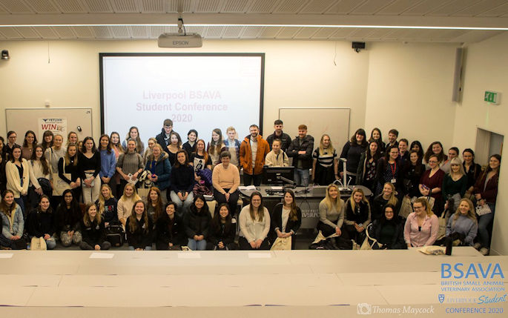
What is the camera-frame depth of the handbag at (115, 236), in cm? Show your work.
Edges: (115, 224), (115, 247)
Real size parallel to the image plane ≈ 29.7 cm
Size in pixels = 247 - 224 = 23 px
Focal length ≈ 500 px
Depth = focal length · real size / size in pixels = 500 · 29.7 / 23 = 645.7 cm
